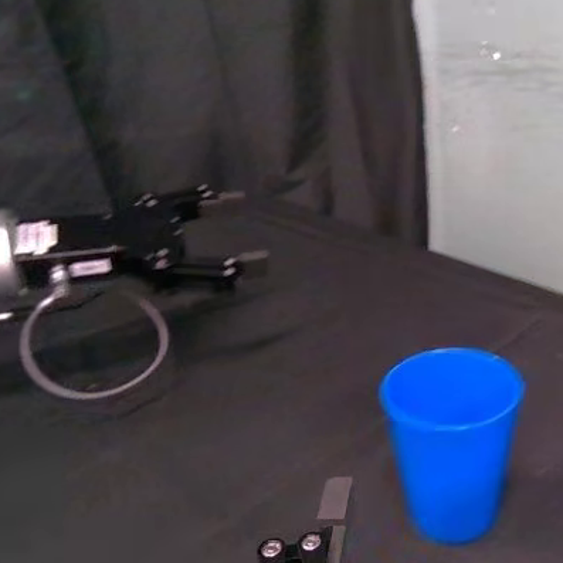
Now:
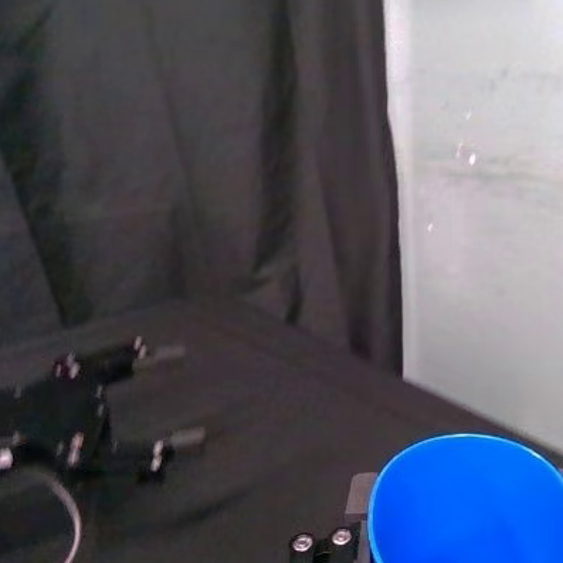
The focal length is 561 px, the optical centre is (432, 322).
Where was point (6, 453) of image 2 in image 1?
[105, 259]
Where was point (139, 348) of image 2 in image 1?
[205, 191]
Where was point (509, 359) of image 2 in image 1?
[532, 255]
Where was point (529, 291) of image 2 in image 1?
[552, 185]
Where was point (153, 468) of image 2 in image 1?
[226, 275]
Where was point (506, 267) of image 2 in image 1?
[530, 163]
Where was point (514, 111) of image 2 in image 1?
[538, 1]
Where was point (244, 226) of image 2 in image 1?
[278, 127]
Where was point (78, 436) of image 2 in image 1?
[163, 249]
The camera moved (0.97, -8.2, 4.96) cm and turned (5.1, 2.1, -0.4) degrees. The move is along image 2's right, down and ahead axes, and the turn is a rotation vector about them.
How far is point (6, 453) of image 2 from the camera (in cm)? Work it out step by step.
Same point in image 1: (105, 259)
Lens distortion: too large to triangulate
Depth by eye ~ 30.7 cm
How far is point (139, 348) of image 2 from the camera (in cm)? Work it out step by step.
Same point in image 1: (205, 191)
Lens distortion: small
With the camera's turn undone = (205, 191) rotated by (-5.1, -2.1, 0.4) degrees = (186, 239)
Parallax in y = 239 - 348 = -109 px
Pixels from centre = 239 - 322 = -83 px
Depth = (focal length * move down - pixels from centre * move ahead) / parallax = (561 * (-8.2) - (-83) * 4.96) / (-109) = (-4600.2 - (-411.68)) / (-109) = -4188.52 / (-109) = 38.4 cm
